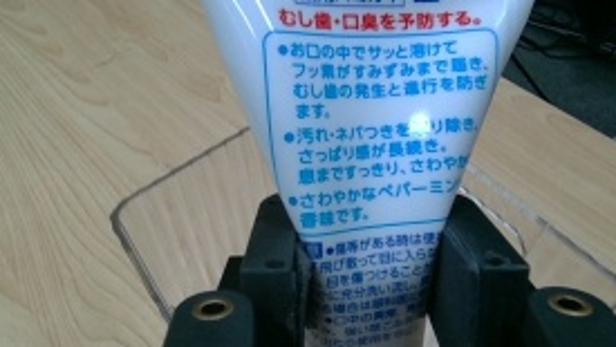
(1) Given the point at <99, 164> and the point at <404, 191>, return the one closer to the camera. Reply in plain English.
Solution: It looks like the point at <404, 191> is nearer.
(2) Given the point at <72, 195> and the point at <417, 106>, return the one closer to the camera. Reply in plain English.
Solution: It looks like the point at <417, 106> is nearer.
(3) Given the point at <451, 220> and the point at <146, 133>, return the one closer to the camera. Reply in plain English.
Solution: It looks like the point at <451, 220> is nearer.
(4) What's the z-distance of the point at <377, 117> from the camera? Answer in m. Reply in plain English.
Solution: Estimated at 0.080 m.
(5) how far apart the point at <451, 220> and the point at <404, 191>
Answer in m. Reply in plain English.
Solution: approx 0.011 m
